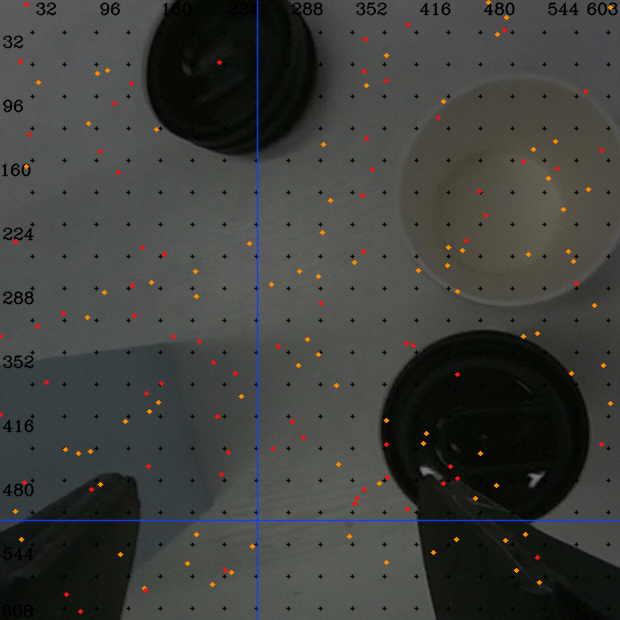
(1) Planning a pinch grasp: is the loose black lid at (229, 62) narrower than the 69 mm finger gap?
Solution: No
